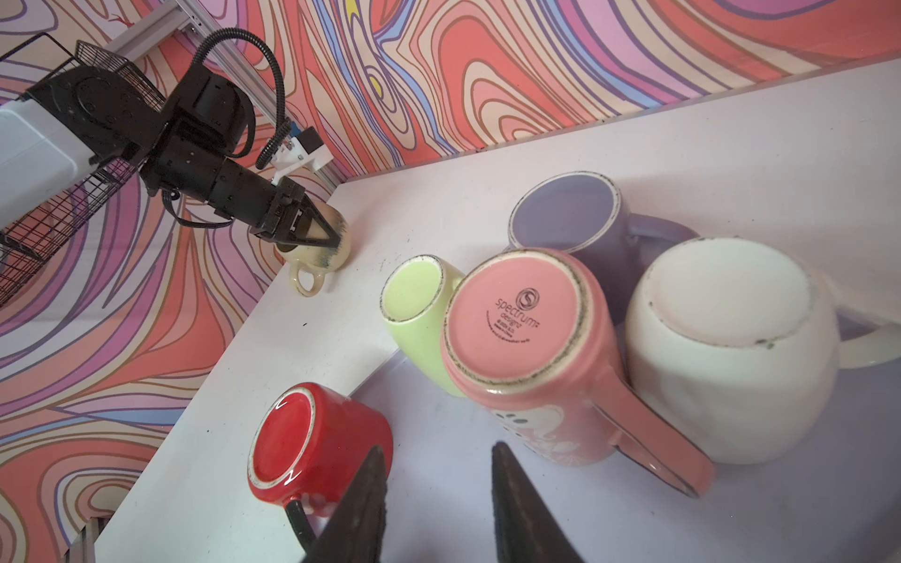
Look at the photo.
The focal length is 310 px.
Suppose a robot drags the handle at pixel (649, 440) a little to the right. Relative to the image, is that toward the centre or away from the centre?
away from the centre
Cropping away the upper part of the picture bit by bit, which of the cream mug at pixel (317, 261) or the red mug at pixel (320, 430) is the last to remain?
the red mug
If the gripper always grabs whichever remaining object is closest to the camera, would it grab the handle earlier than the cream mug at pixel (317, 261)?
yes
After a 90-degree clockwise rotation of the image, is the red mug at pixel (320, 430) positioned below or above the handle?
above
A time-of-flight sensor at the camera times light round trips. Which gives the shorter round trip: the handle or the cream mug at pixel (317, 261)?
the handle
